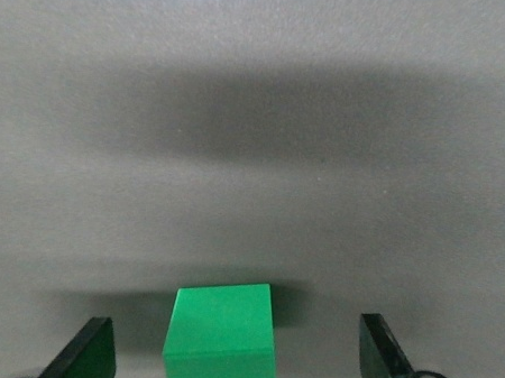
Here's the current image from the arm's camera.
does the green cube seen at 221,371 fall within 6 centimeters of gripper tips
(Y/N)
Y

